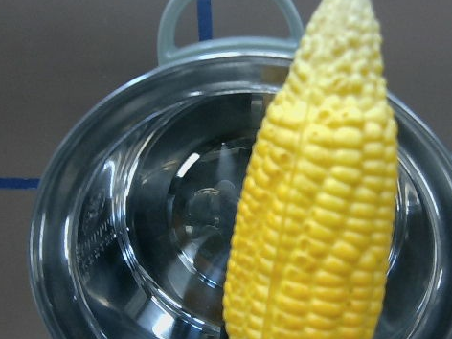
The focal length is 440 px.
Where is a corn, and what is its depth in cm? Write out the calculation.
Location: (307, 265)
Edge pixels: (242, 193), (394, 214)
Span in pixels = √((394 − 242)² + (214 − 193)²) = 153 px
Real span ≈ 4.0 cm
Depth = focal length × real span ÷ span in pixels = 440 × 4.0 ÷ 153 = 11.5 cm
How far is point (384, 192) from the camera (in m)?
0.108
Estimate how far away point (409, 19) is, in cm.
31.8
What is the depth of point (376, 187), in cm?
10.6
